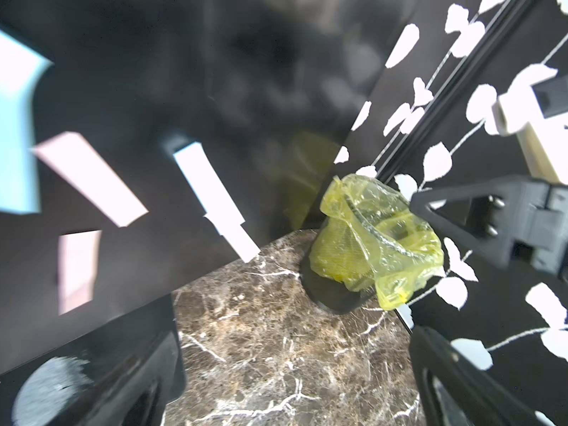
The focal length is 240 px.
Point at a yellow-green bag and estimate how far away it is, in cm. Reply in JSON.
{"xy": [377, 246], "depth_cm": 44.5}
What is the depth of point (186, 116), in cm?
16.7
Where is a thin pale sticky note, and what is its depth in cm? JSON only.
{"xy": [67, 153], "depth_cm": 13.5}
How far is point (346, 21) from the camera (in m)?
0.203
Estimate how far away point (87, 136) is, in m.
0.136
